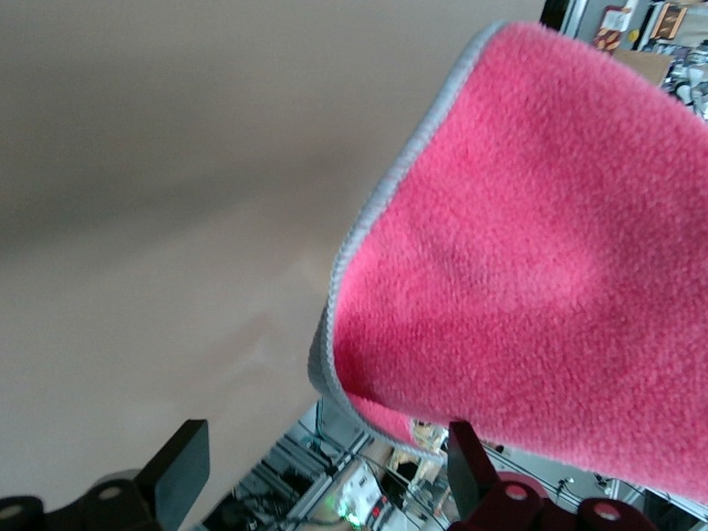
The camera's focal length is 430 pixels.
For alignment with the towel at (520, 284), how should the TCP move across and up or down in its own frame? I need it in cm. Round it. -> 7 cm to the right, 6 cm up.
